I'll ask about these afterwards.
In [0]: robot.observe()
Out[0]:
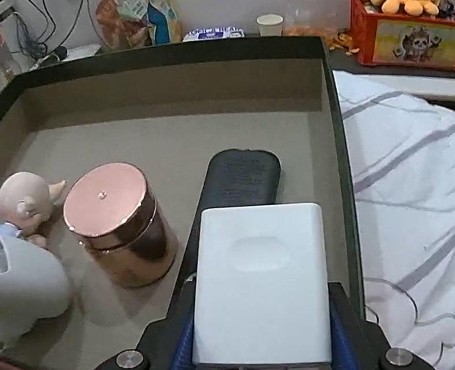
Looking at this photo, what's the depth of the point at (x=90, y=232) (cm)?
About 14.2 cm.
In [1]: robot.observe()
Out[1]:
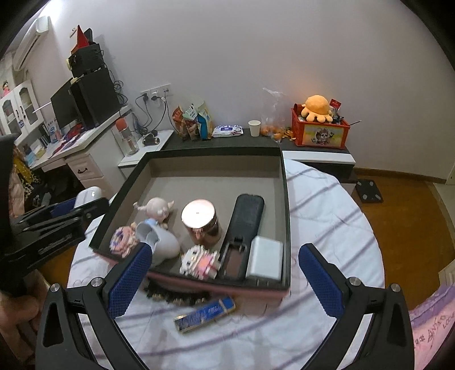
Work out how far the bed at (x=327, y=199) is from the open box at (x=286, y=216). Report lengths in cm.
I get 11.4 cm.
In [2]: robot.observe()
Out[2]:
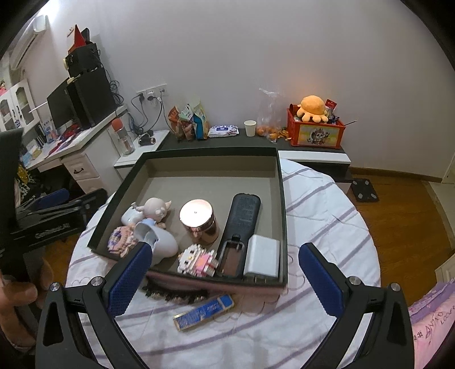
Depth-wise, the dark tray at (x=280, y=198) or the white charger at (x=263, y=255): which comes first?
The nearer one is the white charger.
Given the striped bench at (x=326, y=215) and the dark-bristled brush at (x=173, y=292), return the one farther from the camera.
The striped bench lies farther out.
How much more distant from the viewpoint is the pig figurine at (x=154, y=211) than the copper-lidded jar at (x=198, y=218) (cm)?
3.9 cm more distance.
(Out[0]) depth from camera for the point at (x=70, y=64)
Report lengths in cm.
Close to 25.9 cm.
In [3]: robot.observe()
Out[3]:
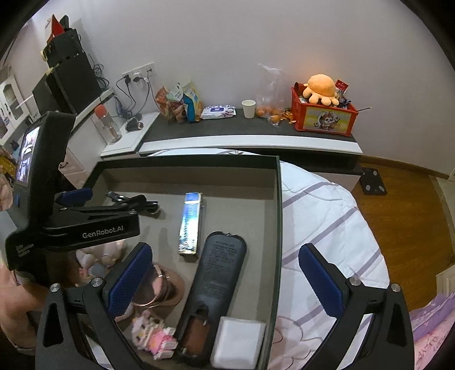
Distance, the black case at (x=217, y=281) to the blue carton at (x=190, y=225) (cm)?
Around 6.7 cm, point to point.
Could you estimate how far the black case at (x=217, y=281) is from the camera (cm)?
The black case at (x=217, y=281) sits about 14.7 cm away.
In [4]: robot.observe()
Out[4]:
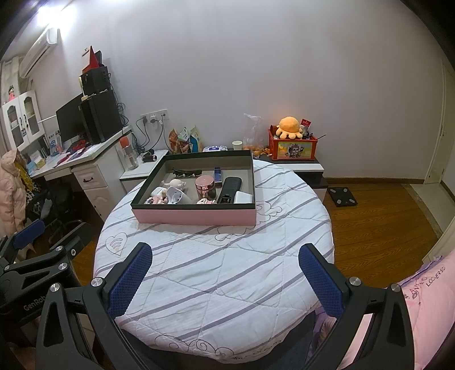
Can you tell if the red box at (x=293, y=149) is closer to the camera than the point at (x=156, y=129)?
yes
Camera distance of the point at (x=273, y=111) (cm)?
The camera is 109.7 cm from the point at (x=273, y=111).
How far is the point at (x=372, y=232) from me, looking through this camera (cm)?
Its depth is about 96.6 cm.
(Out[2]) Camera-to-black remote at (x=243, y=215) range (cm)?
It's about 24.5 cm away.
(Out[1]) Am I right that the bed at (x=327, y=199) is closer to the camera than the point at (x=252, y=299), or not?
no
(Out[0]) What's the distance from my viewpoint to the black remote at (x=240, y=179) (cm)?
Roughly 19.8 cm.
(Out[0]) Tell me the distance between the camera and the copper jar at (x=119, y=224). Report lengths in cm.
It's 14.1 cm away.
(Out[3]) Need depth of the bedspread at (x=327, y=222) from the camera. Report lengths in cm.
Close to 17.6 cm.
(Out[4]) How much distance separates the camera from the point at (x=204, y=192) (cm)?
38.1 cm or so.
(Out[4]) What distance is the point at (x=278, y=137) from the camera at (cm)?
Looks like 107.5 cm.
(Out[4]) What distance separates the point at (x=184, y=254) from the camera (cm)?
Maybe 30.0 cm.
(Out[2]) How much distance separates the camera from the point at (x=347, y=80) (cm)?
Depth: 68.8 cm.
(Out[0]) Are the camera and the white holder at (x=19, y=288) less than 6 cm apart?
no
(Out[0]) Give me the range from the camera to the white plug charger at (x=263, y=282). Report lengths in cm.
I'd say 9.2 cm.
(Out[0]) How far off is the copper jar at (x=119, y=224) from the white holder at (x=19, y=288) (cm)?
roughly 5.8 cm
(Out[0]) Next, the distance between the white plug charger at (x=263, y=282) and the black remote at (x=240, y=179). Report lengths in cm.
~11.0 cm
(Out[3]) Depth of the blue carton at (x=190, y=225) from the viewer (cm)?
That's 18.2 cm.
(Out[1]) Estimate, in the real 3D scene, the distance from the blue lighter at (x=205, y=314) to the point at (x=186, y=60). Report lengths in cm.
~111.5 cm
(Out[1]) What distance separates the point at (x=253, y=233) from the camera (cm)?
Its depth is about 22.3 cm.
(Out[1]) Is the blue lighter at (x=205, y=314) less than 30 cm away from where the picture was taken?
yes
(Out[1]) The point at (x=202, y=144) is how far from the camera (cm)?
It's about 100.0 cm away.
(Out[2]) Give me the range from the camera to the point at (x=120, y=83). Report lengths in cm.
Its depth is about 87.2 cm.
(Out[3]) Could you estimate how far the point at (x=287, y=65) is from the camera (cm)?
65.2 cm, roughly.
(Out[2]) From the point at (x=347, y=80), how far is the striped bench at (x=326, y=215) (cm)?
Roughly 103.2 cm in a straight line.
